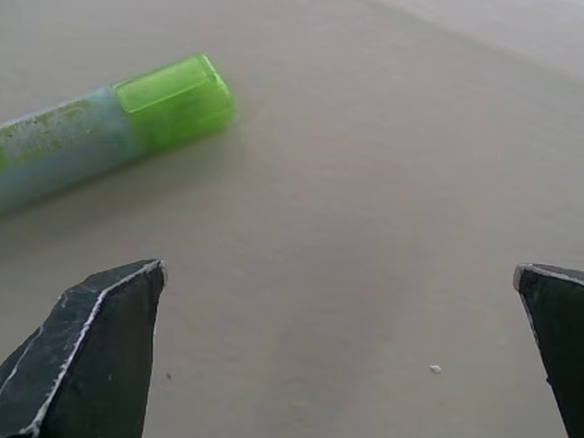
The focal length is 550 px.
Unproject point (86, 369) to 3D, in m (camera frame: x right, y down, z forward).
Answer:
(-0.025, 0.018, 0.066)

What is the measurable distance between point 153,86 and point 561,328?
0.124 m

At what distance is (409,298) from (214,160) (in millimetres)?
67

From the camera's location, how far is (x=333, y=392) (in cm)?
12.5

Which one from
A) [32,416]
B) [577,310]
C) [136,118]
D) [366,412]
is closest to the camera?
[32,416]

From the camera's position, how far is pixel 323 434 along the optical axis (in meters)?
0.121

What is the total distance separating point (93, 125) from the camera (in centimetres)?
15.9

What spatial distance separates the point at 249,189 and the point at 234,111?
0.094ft

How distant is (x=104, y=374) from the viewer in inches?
2.79

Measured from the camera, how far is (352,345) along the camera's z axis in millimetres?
131

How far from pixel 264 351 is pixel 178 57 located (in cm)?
10.2

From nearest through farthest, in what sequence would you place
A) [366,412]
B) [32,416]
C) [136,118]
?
1. [32,416]
2. [366,412]
3. [136,118]

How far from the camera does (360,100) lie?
17.0cm

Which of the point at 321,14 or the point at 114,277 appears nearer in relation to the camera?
the point at 114,277

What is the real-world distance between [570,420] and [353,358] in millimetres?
54

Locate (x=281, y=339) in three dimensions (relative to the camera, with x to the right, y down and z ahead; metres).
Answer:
(-0.002, 0.029, 0.131)

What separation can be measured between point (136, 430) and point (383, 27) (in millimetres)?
152

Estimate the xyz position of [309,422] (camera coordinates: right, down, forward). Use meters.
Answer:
(0.004, 0.045, 0.122)

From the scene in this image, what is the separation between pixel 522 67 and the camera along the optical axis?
17.7 centimetres

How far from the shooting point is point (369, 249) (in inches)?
5.64

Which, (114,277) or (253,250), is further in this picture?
(253,250)

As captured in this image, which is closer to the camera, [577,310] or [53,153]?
[577,310]

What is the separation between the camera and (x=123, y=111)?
15.8 centimetres
